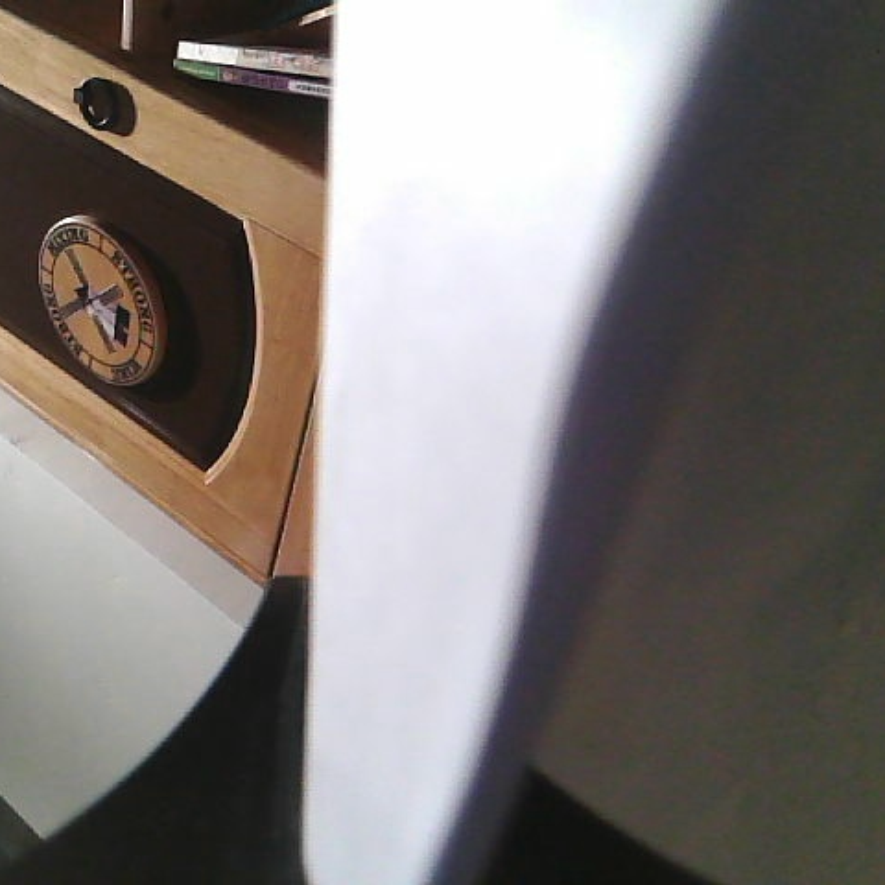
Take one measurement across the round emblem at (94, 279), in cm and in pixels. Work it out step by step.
True size: about 16.9 cm
Edge pixels: (68, 217), (138, 382)
Size in the image = sqrt((138 - 68)^2 + (382 - 217)^2) = 179 px
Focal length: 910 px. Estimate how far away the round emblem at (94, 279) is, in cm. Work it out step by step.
Depth = focal length * true size / size in the image = 910 * 16.9 / 179 = 85.9 cm
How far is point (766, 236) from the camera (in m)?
0.30
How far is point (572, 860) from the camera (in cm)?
6.0
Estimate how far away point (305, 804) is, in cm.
8.3
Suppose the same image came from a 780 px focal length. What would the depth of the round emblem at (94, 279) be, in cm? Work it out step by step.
Depth = focal length * true size / size in the image = 780 * 16.9 / 179 = 73.6 cm
